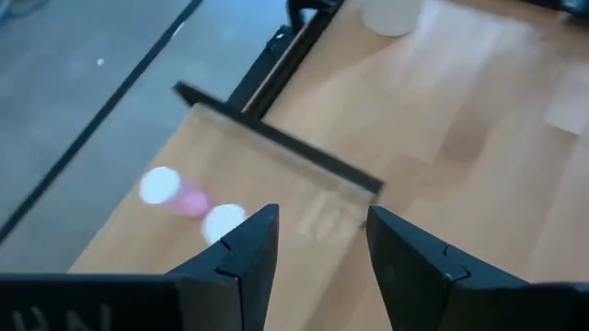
Please find the distance between the pink bottle seen at column 167, row 189 and the gripper's fingertips. [centimeters] Number only.
Answer: 13.6
